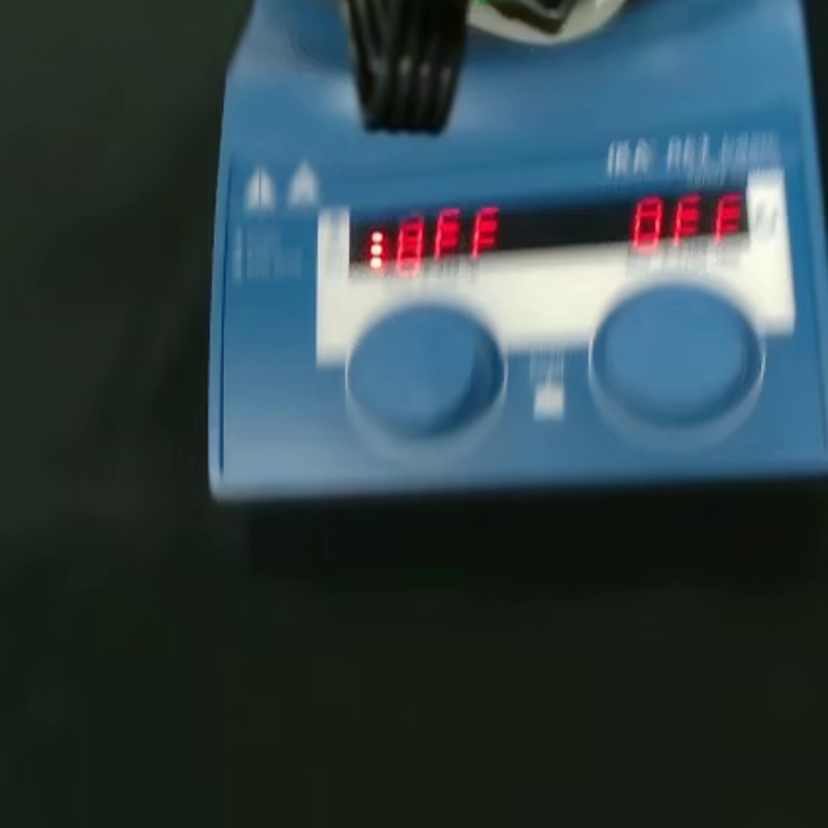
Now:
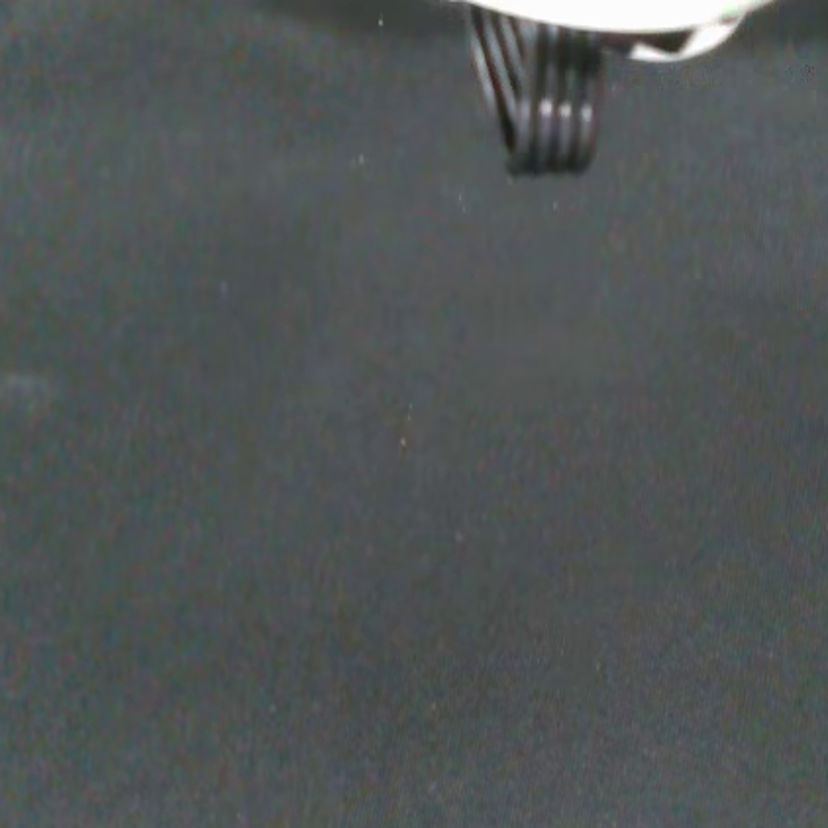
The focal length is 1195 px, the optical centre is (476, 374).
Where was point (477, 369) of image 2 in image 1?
out of view
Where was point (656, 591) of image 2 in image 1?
out of view
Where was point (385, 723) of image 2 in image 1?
out of view
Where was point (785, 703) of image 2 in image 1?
out of view
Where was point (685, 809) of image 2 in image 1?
out of view
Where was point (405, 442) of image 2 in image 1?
out of view
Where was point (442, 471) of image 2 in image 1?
out of view
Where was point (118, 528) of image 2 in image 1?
out of view
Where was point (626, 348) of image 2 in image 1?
out of view
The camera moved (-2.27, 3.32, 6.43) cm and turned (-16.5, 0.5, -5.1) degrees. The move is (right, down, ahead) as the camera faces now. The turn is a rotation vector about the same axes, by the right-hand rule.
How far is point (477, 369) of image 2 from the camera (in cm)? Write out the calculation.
In image 1: out of view, so can't triangulate
Depth by eye ≈ 22.7 cm
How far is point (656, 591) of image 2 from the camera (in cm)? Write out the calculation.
In image 1: out of view, so can't triangulate
Depth by eye ≈ 21.1 cm
